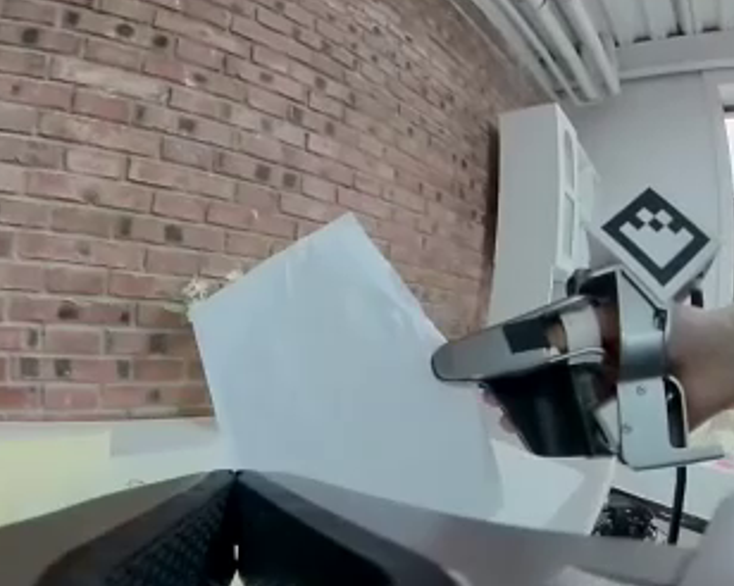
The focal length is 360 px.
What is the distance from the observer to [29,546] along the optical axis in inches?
1.60

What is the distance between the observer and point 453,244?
146.0 centimetres

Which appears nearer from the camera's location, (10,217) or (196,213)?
(10,217)

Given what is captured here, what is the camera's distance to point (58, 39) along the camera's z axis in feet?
1.413

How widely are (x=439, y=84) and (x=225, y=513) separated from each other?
157.1 centimetres

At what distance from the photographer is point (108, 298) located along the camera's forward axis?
0.563 meters

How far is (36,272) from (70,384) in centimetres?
23.1

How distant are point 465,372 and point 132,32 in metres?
0.844

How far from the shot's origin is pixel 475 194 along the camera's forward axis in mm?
1575

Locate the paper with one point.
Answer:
(346, 377)

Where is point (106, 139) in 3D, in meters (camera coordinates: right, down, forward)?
(-0.473, -0.308, 0.530)

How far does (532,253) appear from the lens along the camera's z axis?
4.900ft

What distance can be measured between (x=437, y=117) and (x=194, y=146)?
97.9 cm

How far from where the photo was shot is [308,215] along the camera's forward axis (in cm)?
91.4

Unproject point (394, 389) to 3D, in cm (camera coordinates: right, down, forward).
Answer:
(2.1, 6.7, 25.5)

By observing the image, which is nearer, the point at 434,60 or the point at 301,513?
the point at 301,513

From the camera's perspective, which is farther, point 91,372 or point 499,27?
point 499,27

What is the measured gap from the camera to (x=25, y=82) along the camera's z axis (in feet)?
1.310
